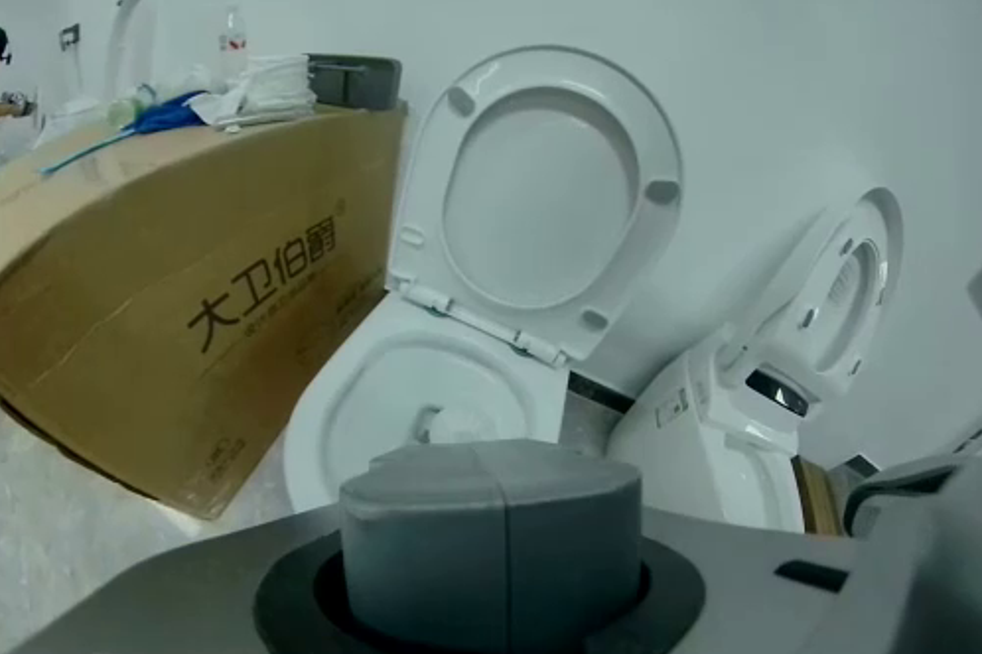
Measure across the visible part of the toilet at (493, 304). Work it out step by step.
Actual size ≈ 35.3 cm
Opposite edges: (390, 258), (592, 348)
Size in the image = √((592 - 390)² + (348 - 258)²) = 221 px
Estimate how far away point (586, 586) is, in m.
0.061
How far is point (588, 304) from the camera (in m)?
0.418
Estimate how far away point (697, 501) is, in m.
0.471
